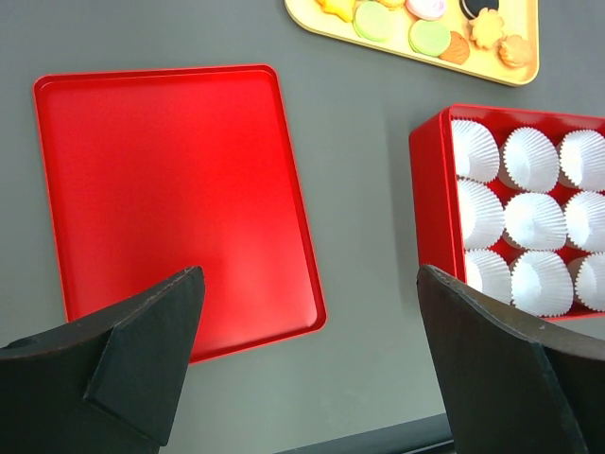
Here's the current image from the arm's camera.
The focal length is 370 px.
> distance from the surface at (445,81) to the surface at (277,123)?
roughly 20 cm
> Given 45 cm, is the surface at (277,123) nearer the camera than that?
yep
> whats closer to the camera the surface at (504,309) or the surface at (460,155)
the surface at (504,309)
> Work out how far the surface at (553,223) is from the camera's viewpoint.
roughly 38 cm
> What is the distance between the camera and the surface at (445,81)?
roughly 41 cm
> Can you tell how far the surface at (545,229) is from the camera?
roughly 38 cm
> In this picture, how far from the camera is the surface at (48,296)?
roughly 28 cm
